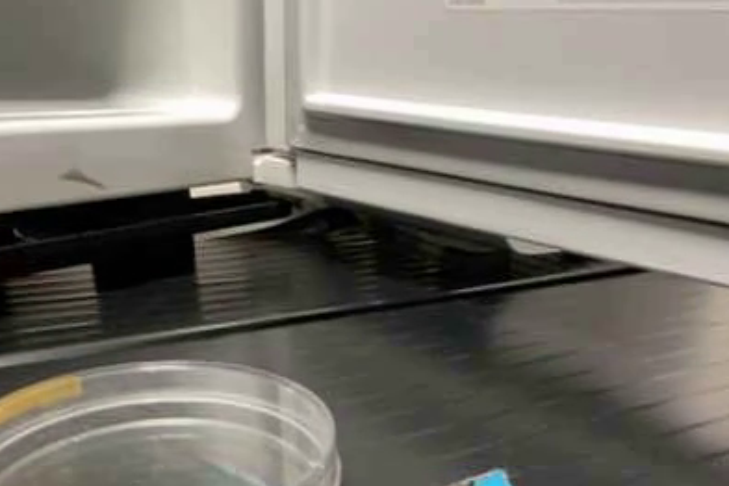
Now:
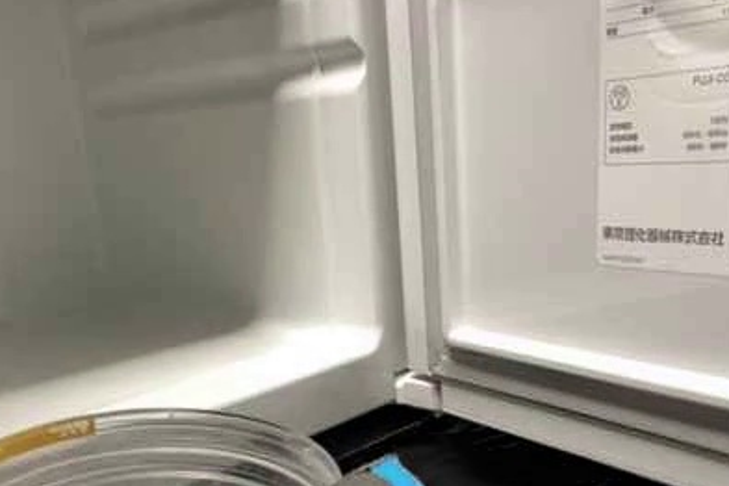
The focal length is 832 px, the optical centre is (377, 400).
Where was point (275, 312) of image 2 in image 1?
[136, 81]
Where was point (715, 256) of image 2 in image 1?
out of view
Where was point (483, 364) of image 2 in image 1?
[338, 129]
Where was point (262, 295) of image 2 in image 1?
[123, 63]
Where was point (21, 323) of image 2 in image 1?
out of view
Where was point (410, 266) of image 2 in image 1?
[273, 29]
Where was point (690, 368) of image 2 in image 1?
[518, 108]
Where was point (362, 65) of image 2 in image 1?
out of view
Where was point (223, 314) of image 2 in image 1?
[81, 88]
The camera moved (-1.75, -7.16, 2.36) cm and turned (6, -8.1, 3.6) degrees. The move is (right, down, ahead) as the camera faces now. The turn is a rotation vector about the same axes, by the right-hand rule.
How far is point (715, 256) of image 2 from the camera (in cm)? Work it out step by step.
In image 1: out of view, so can't triangulate
Depth by eye ≈ 27.8 cm
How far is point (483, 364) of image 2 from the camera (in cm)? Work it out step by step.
In image 1: (338, 129)
Lens distortion: small
Without the rotation = (338, 129) rotated by (-6, 8.1, -3.6) degrees = (442, 221)
Disparity in y = 221 - 364 = -143 px
Pixels from centre = 221 - 400 = -179 px
Depth = (focal length × move down - pixels from centre × move ahead) / disparity = (832 × (-7.16) - (-179) × 2.36) / (-143) = (-5957.12 - (-422.44)) / (-143) = -5534.68 / (-143) = 38.7 cm
